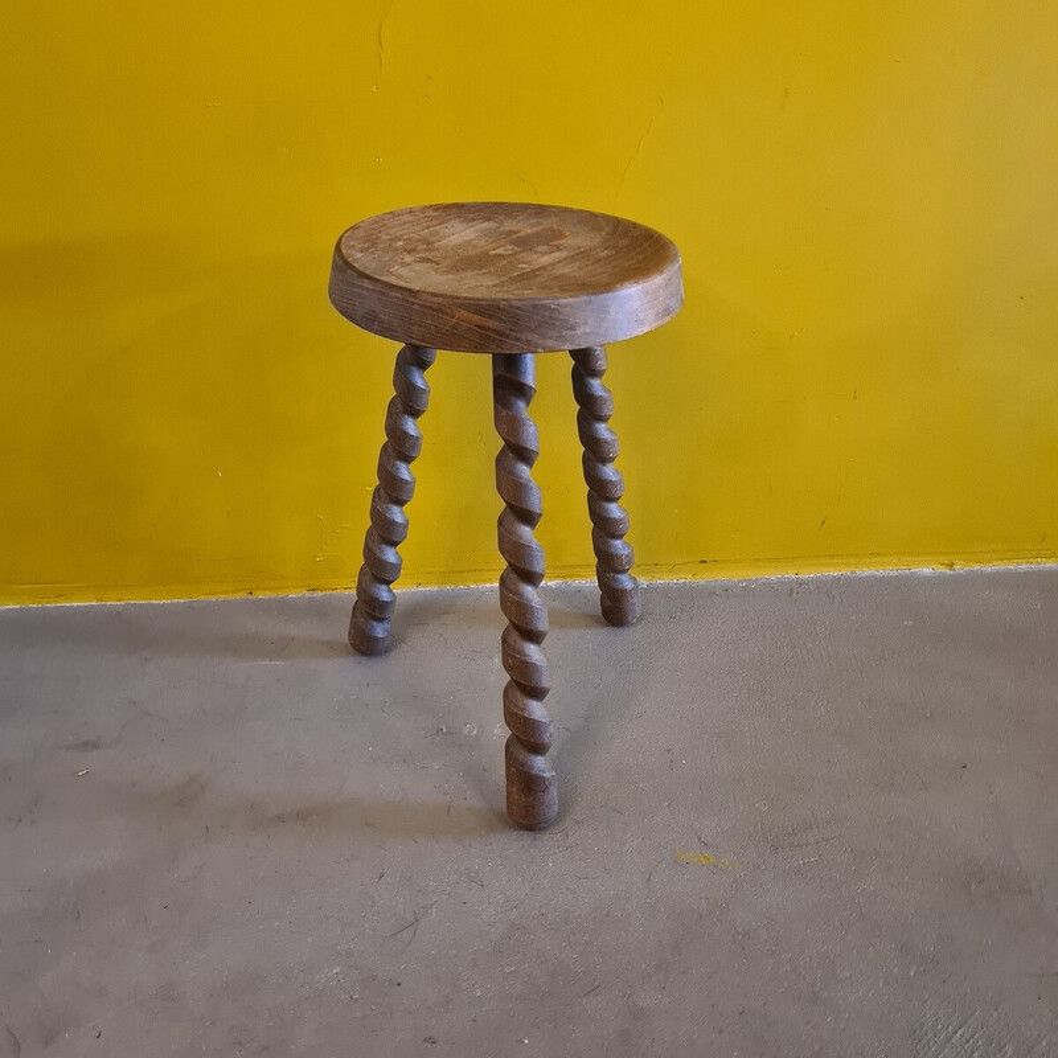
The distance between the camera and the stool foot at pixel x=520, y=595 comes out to 1.60 m.
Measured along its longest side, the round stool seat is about 0.28 m.
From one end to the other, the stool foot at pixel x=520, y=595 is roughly 0.40 m.
